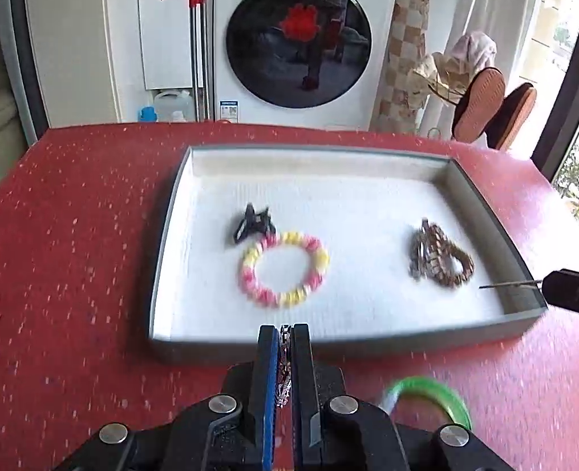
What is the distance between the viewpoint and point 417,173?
14.70 inches

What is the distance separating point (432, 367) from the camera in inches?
8.74

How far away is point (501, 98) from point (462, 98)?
114 millimetres

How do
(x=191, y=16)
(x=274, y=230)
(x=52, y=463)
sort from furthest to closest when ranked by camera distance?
(x=191, y=16)
(x=274, y=230)
(x=52, y=463)

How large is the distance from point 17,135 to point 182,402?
118.2cm

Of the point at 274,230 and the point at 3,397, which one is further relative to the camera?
the point at 274,230

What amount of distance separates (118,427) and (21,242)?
30.3 cm

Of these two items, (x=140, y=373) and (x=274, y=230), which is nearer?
(x=140, y=373)

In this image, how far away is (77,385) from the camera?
7.39 inches

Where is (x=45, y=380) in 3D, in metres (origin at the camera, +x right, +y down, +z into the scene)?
(-0.168, 0.099, 0.185)

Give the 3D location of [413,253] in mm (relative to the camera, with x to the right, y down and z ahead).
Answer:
(108, 15, 293)

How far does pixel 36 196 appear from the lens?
31.9 centimetres

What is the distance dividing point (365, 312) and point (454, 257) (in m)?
0.103

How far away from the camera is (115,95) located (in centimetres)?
88.1

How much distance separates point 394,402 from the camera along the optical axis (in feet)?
0.623

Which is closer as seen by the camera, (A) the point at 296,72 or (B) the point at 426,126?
(A) the point at 296,72

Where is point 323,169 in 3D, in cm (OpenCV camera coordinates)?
(3.6, -6.9, 36.0)

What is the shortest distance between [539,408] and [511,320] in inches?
3.09

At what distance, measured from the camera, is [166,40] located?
104.1 cm

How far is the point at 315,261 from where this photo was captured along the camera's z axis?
0.892 feet

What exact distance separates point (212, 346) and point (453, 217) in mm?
273

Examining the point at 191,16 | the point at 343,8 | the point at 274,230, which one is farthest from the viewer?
the point at 343,8

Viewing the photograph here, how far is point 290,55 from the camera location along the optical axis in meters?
1.093
